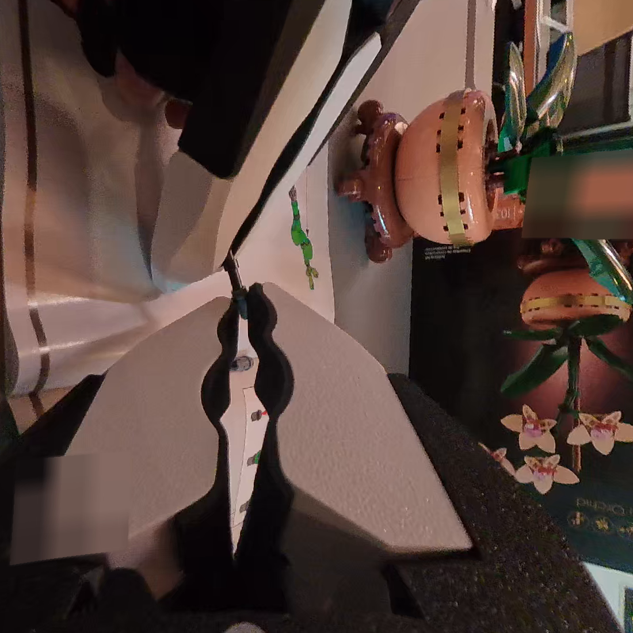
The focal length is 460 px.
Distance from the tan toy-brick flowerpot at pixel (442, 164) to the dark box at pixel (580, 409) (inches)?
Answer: 8.4 in.
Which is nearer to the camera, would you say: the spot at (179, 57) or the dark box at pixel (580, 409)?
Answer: The spot at (179, 57).
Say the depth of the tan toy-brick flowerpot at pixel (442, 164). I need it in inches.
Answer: 9.7 in.
